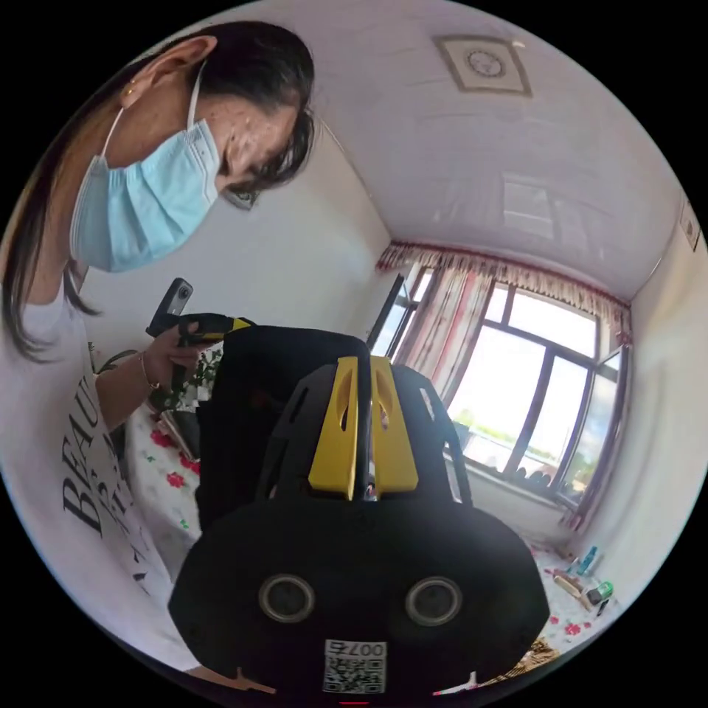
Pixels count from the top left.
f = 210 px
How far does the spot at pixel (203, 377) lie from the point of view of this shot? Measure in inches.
44 inches.

